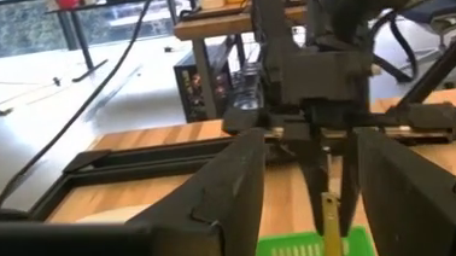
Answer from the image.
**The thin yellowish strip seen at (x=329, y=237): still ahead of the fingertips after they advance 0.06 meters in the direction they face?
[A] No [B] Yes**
B

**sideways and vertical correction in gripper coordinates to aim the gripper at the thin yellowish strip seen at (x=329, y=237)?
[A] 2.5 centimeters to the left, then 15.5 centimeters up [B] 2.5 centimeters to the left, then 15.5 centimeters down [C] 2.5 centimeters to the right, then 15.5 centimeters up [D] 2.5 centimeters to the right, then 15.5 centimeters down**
D

